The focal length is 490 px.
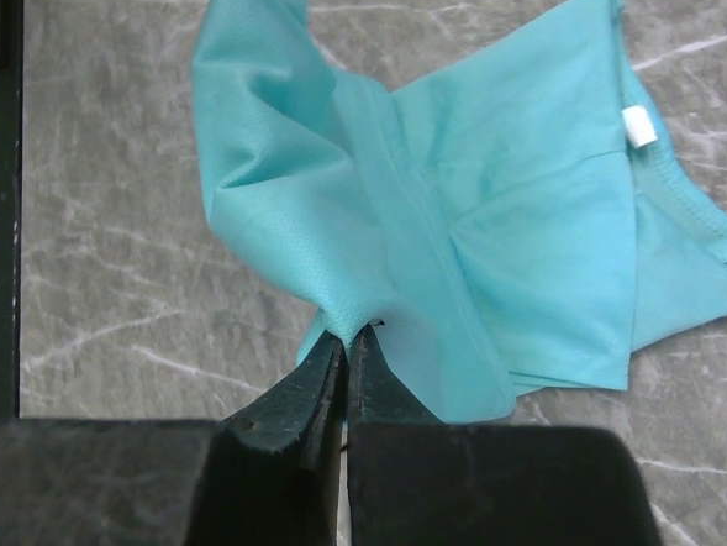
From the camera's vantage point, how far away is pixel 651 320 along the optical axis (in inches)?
10.50

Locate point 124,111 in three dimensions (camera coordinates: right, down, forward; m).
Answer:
(-0.196, -0.131, 0.396)

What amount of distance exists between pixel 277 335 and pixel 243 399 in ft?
0.163

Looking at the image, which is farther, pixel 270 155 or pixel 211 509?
pixel 270 155

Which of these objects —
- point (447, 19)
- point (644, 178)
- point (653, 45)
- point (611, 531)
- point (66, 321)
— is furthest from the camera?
point (66, 321)

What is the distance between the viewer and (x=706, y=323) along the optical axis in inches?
10.85

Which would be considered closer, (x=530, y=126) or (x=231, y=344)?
(x=530, y=126)

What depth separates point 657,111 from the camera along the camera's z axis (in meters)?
0.294

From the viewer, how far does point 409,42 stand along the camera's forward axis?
34.6 cm

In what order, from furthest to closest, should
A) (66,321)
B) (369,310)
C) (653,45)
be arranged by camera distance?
(66,321)
(653,45)
(369,310)

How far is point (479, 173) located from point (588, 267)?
89 mm

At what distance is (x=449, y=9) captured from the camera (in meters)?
0.343

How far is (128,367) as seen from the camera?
35.9 cm

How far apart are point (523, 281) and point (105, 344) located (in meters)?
0.305

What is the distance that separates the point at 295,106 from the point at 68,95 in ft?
1.112

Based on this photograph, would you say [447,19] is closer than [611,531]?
No

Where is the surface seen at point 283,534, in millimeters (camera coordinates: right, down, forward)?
(-9, 31, 56)

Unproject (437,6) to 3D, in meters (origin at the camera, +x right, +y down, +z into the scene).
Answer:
(0.053, -0.190, 0.345)

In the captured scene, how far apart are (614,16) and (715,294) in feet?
0.589

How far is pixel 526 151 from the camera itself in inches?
11.88

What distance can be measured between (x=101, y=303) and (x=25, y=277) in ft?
0.262

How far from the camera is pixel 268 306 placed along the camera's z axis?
0.340 metres

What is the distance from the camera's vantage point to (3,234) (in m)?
0.404
